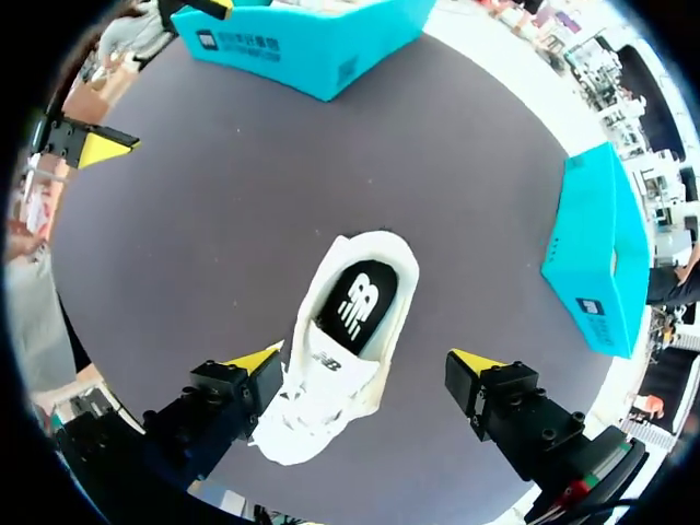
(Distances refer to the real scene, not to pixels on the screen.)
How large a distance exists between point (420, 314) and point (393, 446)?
207 millimetres

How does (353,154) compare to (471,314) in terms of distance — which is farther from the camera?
(471,314)

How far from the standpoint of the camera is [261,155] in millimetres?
240

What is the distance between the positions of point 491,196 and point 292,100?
0.313 m

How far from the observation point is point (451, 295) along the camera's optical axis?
0.901ft

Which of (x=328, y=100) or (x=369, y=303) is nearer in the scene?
(x=369, y=303)

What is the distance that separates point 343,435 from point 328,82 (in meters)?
0.460

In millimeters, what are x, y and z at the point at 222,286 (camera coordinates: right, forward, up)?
(-167, 234, -20)

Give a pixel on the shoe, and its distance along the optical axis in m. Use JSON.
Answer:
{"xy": [329, 377], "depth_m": 0.157}

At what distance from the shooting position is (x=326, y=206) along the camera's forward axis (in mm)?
252

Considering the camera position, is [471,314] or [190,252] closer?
[190,252]

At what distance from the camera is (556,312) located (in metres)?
0.310

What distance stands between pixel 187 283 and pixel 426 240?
303 millimetres

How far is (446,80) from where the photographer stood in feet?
0.917

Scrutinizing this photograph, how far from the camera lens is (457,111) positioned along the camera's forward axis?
280mm

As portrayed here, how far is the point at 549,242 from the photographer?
30.5cm

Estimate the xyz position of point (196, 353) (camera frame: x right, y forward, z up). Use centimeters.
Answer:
(-21.9, 22.5, -11.0)

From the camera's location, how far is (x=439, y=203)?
0.273 m
